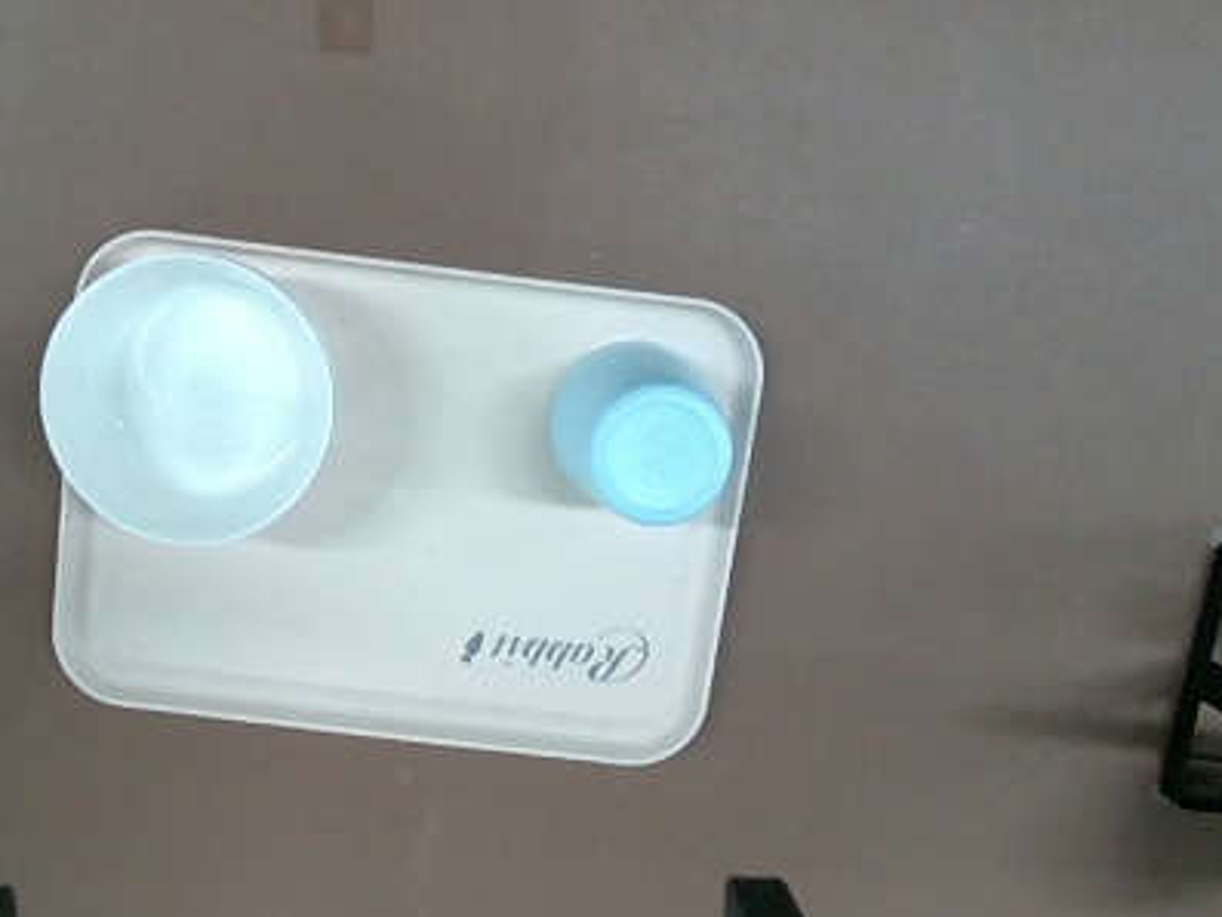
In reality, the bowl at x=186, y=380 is 4.7 inches wide.
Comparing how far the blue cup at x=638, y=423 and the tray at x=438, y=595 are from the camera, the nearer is the blue cup.
